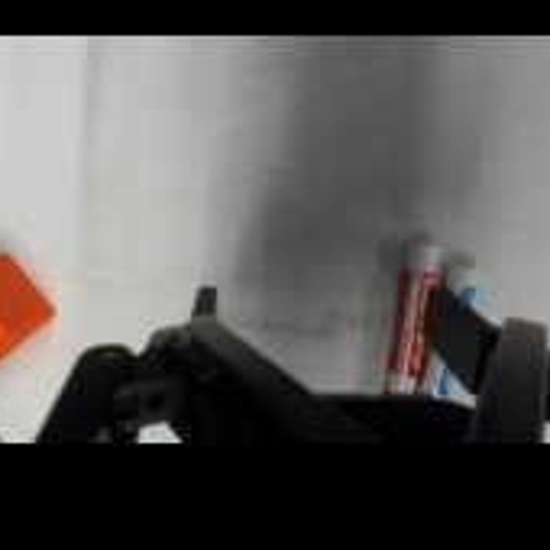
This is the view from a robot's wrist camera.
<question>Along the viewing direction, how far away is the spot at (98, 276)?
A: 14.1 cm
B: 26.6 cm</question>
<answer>B</answer>
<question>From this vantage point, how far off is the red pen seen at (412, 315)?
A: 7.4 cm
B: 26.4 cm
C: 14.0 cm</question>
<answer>B</answer>
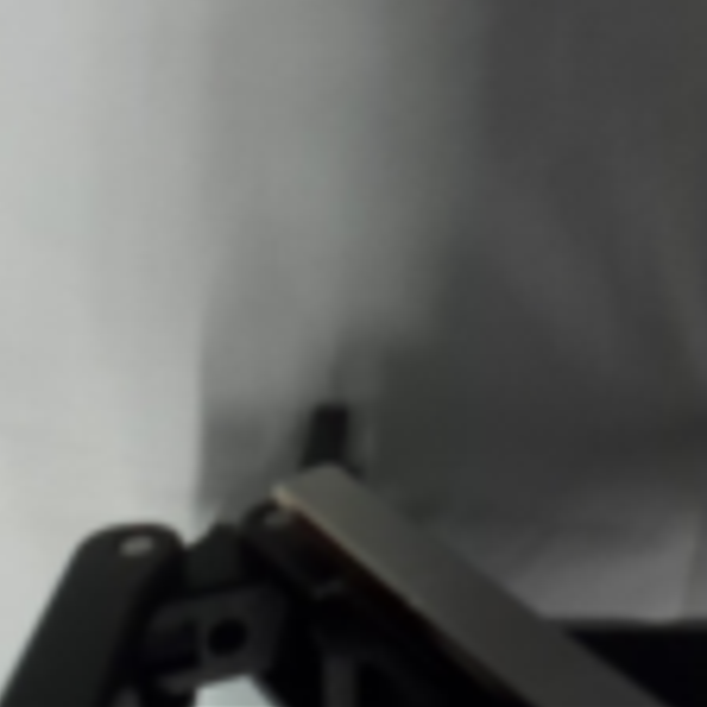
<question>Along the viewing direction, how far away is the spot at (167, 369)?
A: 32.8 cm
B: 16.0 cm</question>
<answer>B</answer>
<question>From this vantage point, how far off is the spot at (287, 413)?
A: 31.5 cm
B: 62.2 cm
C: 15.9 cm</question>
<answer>C</answer>
